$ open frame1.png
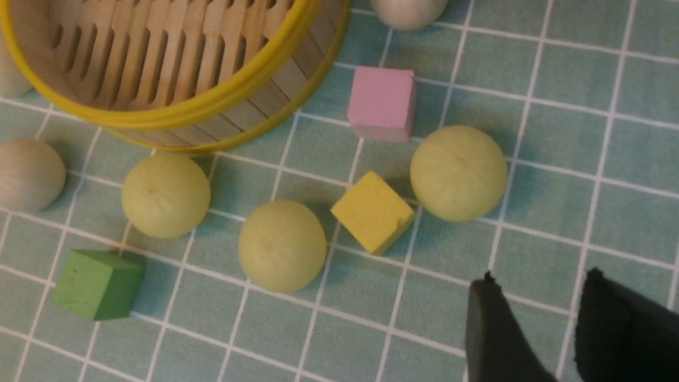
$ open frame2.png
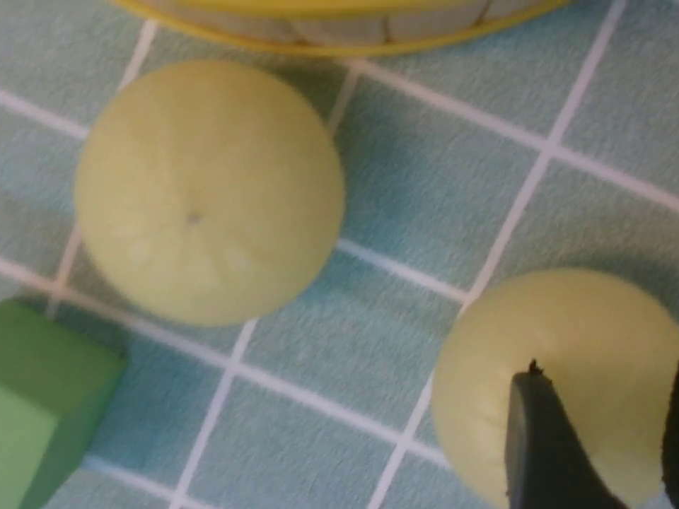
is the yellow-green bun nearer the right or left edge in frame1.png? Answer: right
